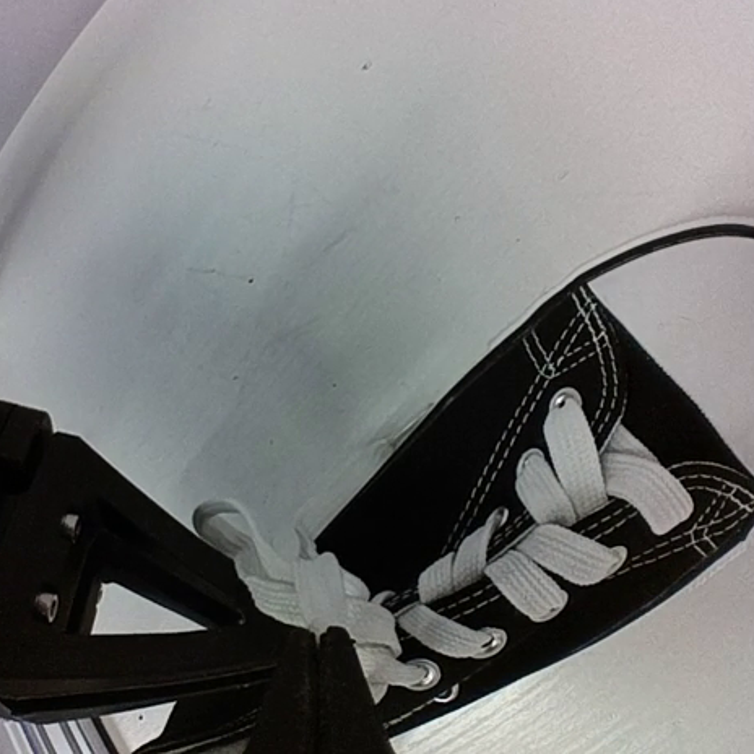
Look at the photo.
What forward distance along the gripper's axis separates the fingertips from the shoe near (619, 444)?
[a] 1.3 inches
[b] 2.3 inches
Answer: a
If I want the jaws centered on the shoe near (619, 444) vertically in the wrist view, how far up or down do I go?
[a] down by 0.8 inches
[b] up by 0.8 inches
Answer: b
how much to nudge the hand left or right for the shoe near (619, 444)
[a] left by 2.6 inches
[b] right by 2.6 inches
Answer: b
